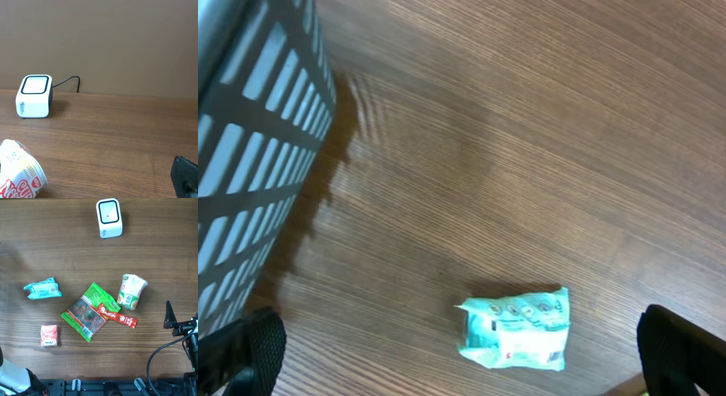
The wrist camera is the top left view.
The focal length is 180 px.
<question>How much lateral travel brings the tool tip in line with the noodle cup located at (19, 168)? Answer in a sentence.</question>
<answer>Relative to the jaws, the side-to-side position of the noodle cup located at (19, 168) is 8.6 centimeters to the left.</answer>
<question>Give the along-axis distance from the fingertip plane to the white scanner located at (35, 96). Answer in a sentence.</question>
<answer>Along the tool axis, the white scanner located at (35, 96) sits beyond the tool tip by 36.5 centimeters.</answer>
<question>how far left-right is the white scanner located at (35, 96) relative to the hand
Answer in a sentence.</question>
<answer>The TCP must translate sideways to align with the white scanner located at (35, 96), by 13.7 centimeters to the left.</answer>
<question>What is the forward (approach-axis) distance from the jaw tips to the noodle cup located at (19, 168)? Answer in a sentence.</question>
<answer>Measured along the approach axis, the fingertips are short of the noodle cup located at (19, 168) by 9.8 centimeters.</answer>
